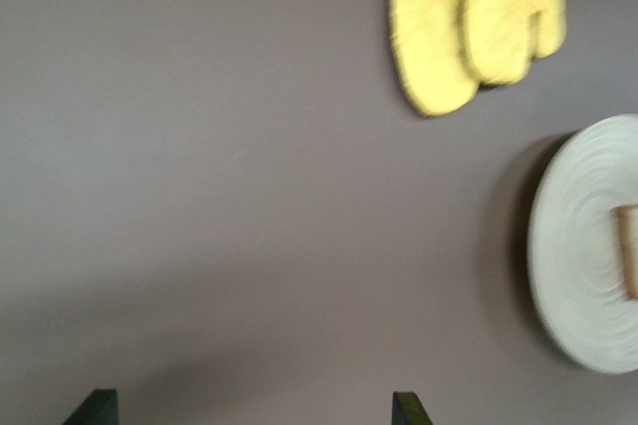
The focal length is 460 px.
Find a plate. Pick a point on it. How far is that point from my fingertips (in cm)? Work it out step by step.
Where the fingertips would meet: at (257, 400), depth ≈ 16.4 cm
Plate: at (608, 167), depth ≈ 55.0 cm
Forward = object depth − fingertip depth = 55.0 − 16.4 = 38.6 cm
Right of the fingertips ≈ 39.6 cm
Down from the fingertips ≈ -13.2 cm
Distance = √(forward² + right² + down²) = √(38.6² + 39.6² + (-13.2)²) = 56.9 cm
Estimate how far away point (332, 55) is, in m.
0.42
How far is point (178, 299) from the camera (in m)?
0.38
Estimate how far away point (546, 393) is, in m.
0.54
